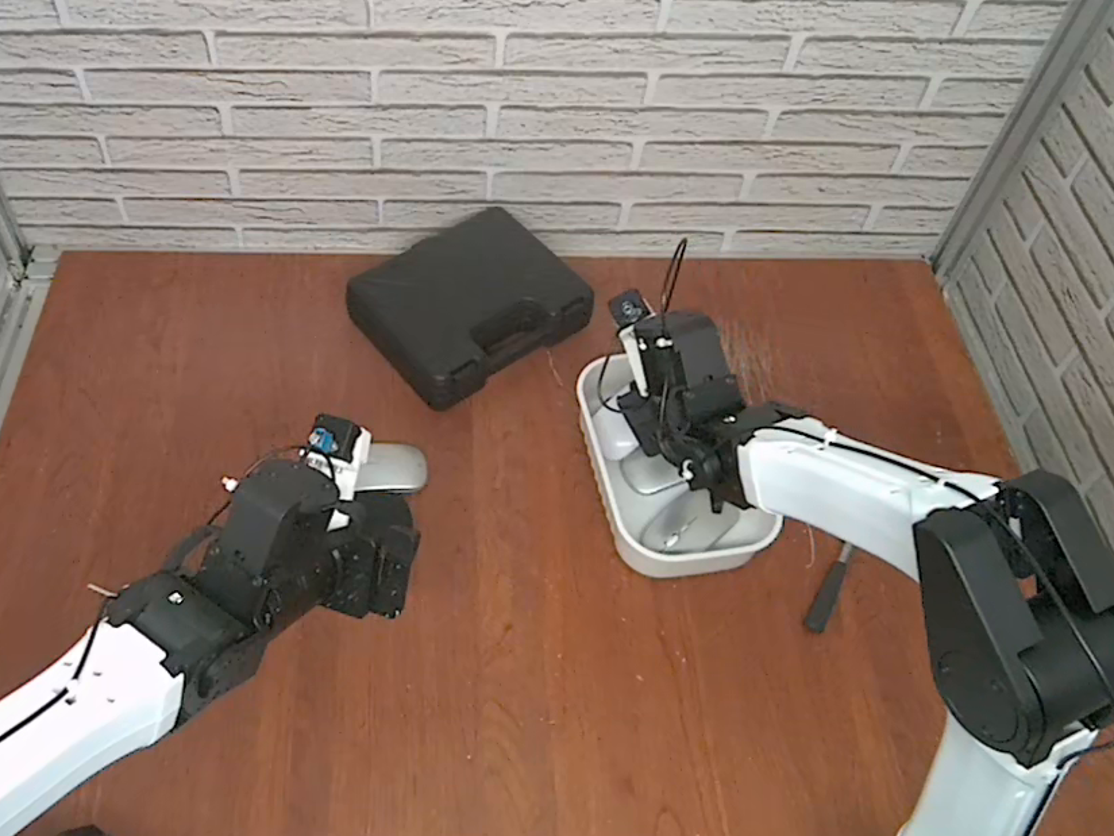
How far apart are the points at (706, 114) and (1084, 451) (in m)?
0.529
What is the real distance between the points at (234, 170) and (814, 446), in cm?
77.0
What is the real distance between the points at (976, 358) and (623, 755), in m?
0.702
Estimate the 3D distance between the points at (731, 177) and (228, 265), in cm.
62.7
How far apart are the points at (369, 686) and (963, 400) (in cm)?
73.5
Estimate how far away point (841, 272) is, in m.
1.226
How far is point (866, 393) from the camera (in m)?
1.113
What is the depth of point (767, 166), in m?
1.165
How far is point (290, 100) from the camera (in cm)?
109.7
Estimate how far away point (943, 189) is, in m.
1.187
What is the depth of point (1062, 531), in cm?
52.1
